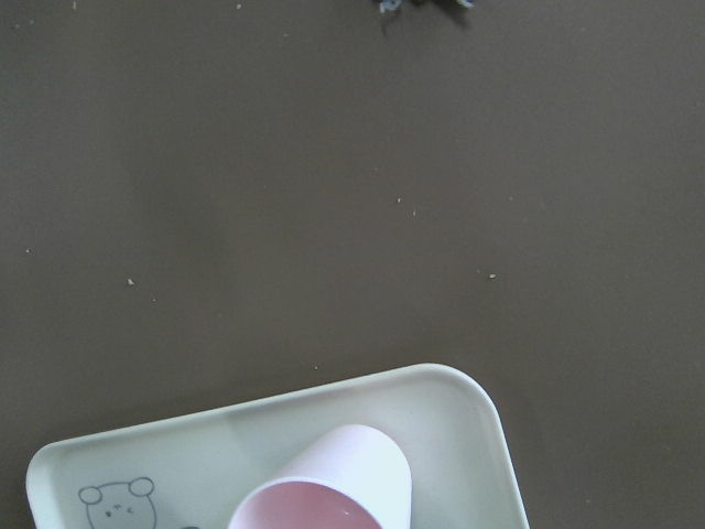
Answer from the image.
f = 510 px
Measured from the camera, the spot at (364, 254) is 0.27 m away.
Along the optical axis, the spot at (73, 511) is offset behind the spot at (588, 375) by 0.09 m.
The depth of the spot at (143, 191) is 0.31 m.
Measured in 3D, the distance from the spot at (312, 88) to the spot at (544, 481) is 0.24 m.
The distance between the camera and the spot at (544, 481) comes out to 0.26 m.
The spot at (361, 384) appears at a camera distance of 0.28 m.
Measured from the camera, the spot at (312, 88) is 0.27 m away.
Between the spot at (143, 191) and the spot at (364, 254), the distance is 0.14 m.
